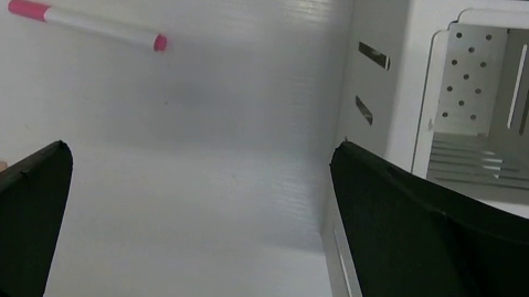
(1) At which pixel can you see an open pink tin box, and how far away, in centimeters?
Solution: no open pink tin box visible
